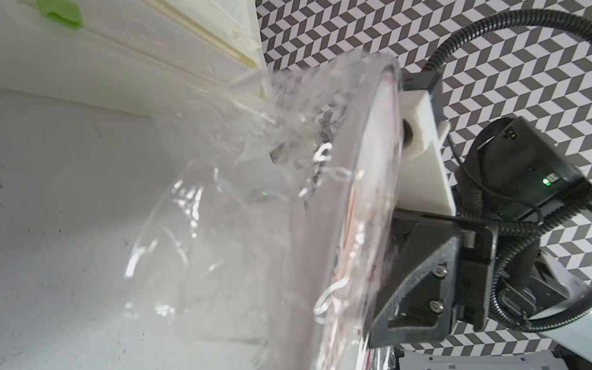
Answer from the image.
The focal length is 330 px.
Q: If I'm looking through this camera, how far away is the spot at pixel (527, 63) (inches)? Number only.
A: 27.0
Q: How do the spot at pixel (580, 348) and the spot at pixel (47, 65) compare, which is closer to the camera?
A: spot at pixel (47, 65)
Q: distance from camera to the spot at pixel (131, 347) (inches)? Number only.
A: 10.2
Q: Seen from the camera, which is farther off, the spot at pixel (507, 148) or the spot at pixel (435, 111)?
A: spot at pixel (507, 148)
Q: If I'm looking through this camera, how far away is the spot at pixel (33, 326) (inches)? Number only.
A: 7.5
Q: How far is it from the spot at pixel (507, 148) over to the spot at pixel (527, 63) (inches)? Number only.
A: 21.2
